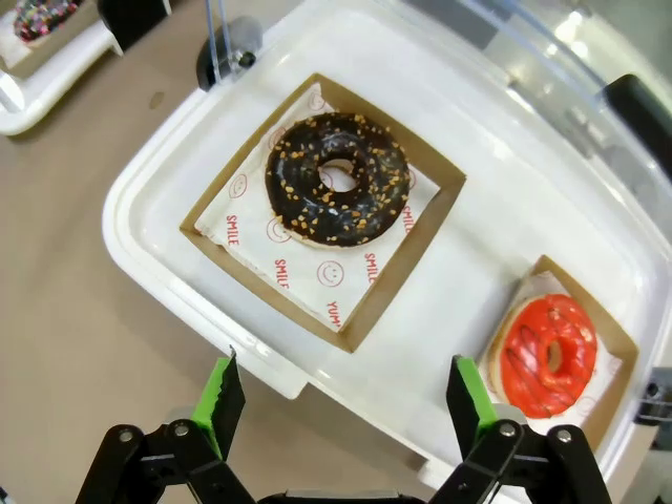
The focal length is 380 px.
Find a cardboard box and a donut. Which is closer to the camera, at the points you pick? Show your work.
Cardboard box: pixel (444, 173), depth: about 25.4 cm
Donut: pixel (326, 215), depth: about 22.2 cm
Compare the depths: 22.2 < 25.4
Closer to the camera: donut
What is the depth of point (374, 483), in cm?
24.1
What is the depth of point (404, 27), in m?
0.30
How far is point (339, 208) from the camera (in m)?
0.22
